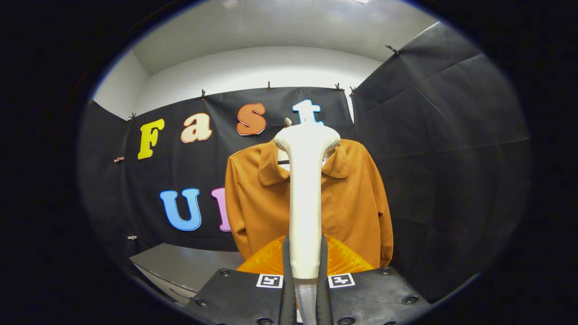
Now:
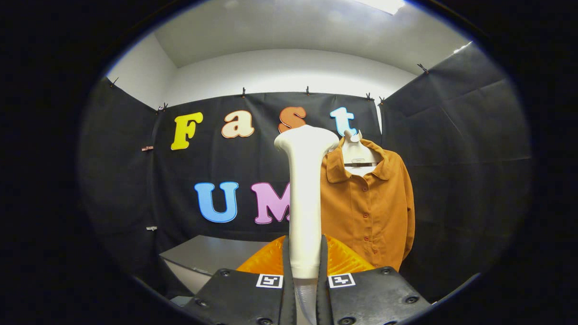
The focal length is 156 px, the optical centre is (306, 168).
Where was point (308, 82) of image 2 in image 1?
[270, 77]
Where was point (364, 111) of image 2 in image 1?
[333, 102]
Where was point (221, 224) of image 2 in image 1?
[189, 232]
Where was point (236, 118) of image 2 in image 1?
[194, 121]
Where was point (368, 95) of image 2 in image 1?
[337, 85]
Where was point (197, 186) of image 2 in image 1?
[162, 195]
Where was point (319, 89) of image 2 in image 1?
[282, 84]
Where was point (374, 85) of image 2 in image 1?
[343, 75]
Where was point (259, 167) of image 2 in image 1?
[218, 172]
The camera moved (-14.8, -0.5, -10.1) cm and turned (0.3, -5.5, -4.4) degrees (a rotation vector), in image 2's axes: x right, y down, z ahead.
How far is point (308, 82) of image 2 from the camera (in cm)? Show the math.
In image 1: (270, 77)
Lens distortion: too large to triangulate
Depth ≈ 122.9 cm
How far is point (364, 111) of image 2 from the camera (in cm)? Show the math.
In image 1: (333, 102)
Lens distortion: too large to triangulate
Depth ≈ 128.8 cm
